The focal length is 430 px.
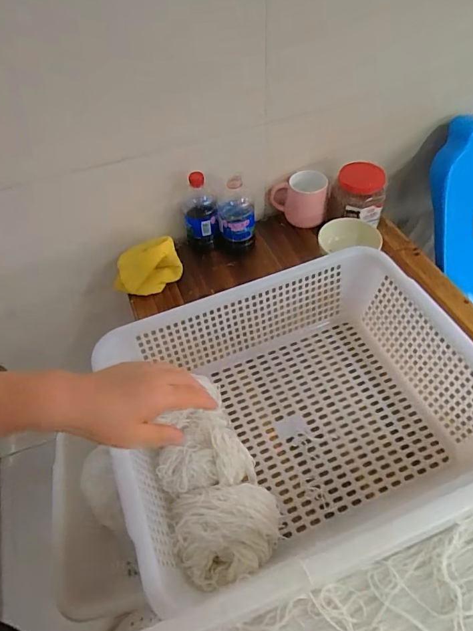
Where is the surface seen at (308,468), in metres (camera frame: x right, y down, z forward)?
(0.103, 0.218, 0.615)

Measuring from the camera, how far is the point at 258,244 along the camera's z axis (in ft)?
3.046

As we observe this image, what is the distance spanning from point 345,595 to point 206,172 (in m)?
0.775

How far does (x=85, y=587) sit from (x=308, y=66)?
1.029m

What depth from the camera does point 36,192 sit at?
2.486 feet

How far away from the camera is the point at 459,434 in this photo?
613mm

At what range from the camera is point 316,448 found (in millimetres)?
630

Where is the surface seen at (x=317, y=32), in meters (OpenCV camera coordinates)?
(0.137, -0.478, 0.714)

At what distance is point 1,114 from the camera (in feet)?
2.168

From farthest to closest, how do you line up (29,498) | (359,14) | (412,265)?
(29,498)
(412,265)
(359,14)

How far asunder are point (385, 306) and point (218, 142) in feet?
1.496

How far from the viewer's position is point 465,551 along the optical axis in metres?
0.428

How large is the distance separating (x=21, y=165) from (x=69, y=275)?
251 mm

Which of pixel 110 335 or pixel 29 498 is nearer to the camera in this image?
pixel 110 335

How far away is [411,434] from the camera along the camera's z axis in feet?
2.093

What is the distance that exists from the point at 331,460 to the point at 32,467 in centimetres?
108.7

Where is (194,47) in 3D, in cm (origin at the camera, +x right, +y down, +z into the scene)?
(-7.6, -48.4, 75.8)

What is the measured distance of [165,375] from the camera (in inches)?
16.93

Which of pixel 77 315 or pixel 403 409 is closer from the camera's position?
pixel 403 409

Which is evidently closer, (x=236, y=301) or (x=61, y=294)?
(x=236, y=301)

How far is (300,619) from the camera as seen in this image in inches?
16.52

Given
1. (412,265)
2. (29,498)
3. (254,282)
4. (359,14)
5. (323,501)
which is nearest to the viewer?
(323,501)

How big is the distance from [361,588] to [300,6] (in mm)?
797
